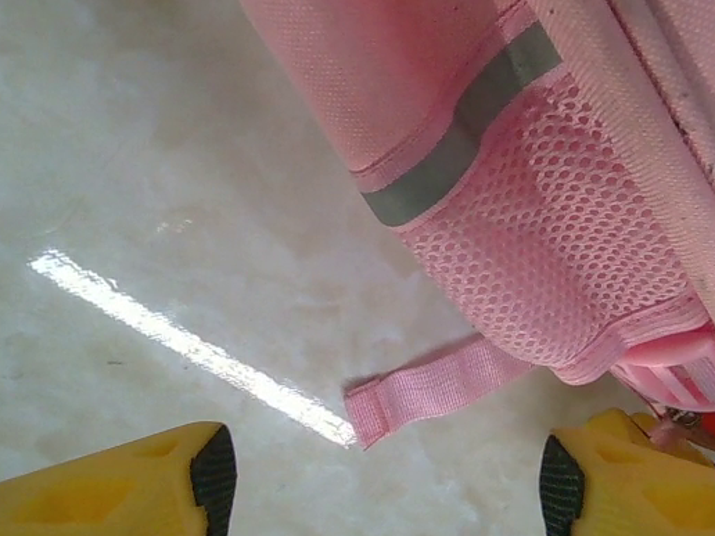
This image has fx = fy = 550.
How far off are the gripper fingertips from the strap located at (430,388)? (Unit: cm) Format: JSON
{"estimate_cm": 12.7}
